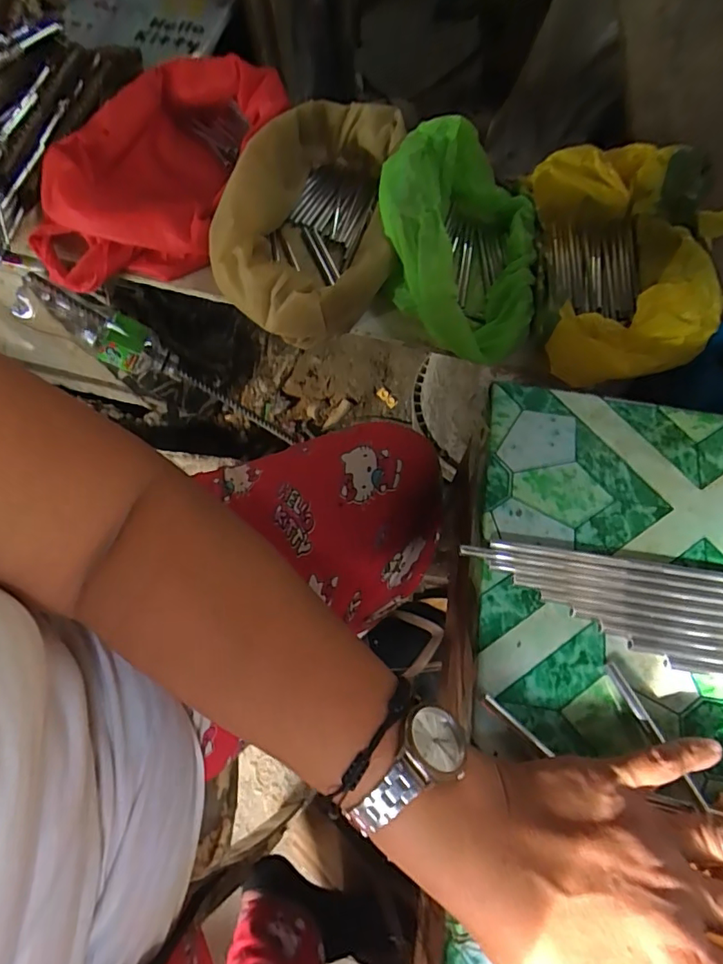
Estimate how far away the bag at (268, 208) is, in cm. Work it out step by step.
Endpoints: (307, 101), (307, 347)
Actual size ≈ 26.5 cm
Size in pixels = 347 − 101 = 246 px
Focal length ≈ 510 px
Distance = focal length × actual size / size in pixels = 510 × 26.5 / 246 = 54.9 cm
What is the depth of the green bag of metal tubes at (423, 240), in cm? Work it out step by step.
Endpoints: (457, 115), (457, 356)
Actual size ≈ 25.6 cm
Size in pixels = 356 − 115 = 241 px
Distance = focal length × actual size / size in pixels = 510 × 25.6 / 241 = 54.2 cm
